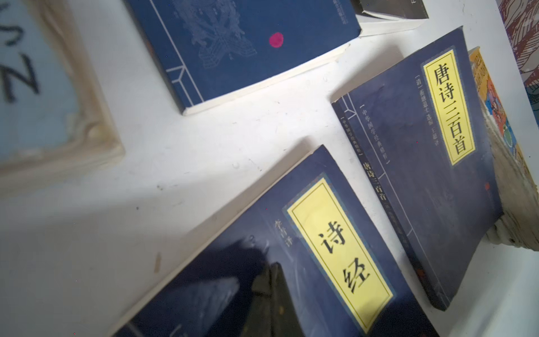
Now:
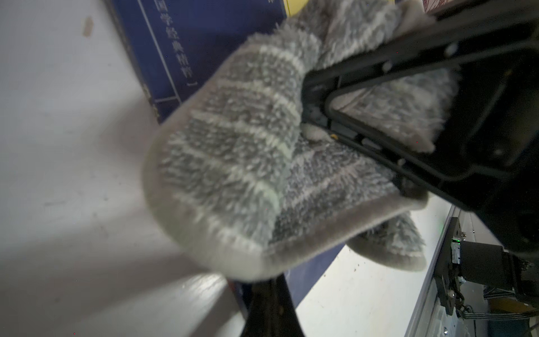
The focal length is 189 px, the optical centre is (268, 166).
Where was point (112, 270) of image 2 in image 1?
out of view
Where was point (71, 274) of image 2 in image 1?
out of view
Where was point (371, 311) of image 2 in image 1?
out of view
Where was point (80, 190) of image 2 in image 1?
out of view
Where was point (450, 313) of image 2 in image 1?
out of view
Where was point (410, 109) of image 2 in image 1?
out of view
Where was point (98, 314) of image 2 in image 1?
out of view
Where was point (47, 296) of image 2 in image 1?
out of view
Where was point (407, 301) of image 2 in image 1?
out of view
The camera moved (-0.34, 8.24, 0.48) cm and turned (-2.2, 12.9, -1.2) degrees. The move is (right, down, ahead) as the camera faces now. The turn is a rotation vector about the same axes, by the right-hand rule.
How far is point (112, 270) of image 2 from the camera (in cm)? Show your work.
In image 1: out of view, so can't triangulate
Depth ≈ 7.0 cm
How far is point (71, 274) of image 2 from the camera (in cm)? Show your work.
In image 1: out of view, so can't triangulate
Depth ≈ 6.3 cm
